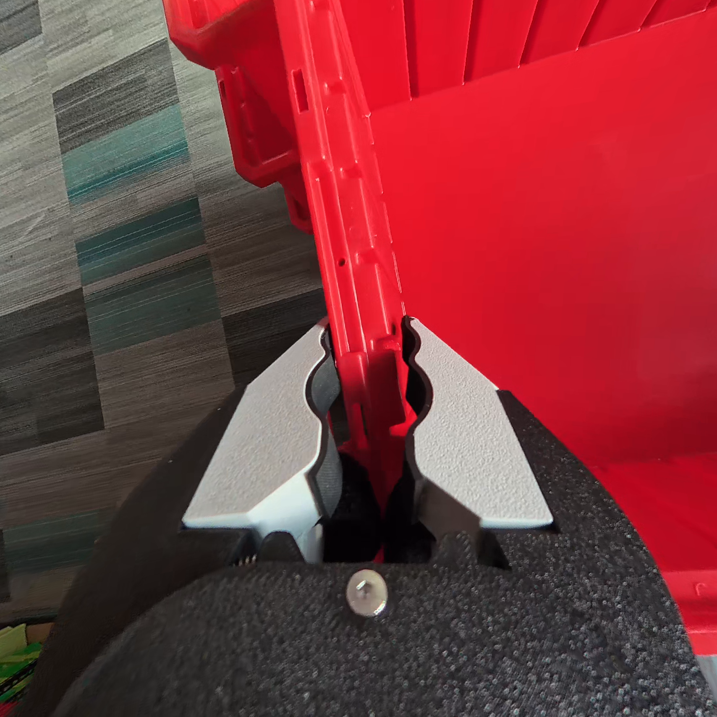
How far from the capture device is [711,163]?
0.603ft

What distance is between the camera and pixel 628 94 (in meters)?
0.186

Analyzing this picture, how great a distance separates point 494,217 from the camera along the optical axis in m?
0.205

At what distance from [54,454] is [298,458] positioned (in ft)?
9.597

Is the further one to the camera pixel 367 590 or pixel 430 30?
pixel 430 30

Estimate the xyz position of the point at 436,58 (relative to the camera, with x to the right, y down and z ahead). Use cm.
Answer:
(4.4, -16.7, 18.7)

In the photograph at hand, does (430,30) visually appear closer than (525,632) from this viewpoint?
No

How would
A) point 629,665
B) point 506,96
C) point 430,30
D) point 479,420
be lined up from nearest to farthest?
point 629,665, point 479,420, point 430,30, point 506,96

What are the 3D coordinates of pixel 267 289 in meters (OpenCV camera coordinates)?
(-0.503, -0.386, 1.912)

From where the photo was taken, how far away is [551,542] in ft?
0.193

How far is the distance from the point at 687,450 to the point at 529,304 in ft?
0.413

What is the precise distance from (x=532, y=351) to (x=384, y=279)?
121 millimetres

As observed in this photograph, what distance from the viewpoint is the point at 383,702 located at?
0.040 meters

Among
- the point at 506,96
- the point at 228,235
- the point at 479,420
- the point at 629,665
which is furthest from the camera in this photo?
the point at 228,235

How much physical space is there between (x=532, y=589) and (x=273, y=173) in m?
0.294

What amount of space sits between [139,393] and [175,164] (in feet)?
4.617

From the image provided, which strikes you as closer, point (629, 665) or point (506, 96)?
point (629, 665)

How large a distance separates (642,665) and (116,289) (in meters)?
2.660

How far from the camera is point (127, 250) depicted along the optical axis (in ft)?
7.079

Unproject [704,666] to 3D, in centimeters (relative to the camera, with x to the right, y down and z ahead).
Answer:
(118.2, 105.1, 110.3)

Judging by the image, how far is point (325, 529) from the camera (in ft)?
0.346

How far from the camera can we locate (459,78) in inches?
7.80

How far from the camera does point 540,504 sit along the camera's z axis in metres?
0.065
